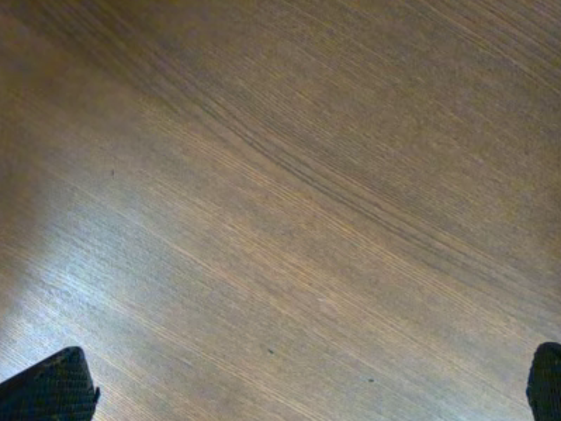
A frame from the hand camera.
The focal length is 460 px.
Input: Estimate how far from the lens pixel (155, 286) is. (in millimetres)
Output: around 415 millimetres
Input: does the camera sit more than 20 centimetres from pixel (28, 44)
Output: yep
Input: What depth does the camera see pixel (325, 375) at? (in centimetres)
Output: around 40.0 centimetres
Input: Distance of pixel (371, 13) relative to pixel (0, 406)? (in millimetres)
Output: around 363 millimetres
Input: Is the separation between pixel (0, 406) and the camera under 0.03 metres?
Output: nope
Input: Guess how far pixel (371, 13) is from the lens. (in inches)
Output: around 14.2 inches
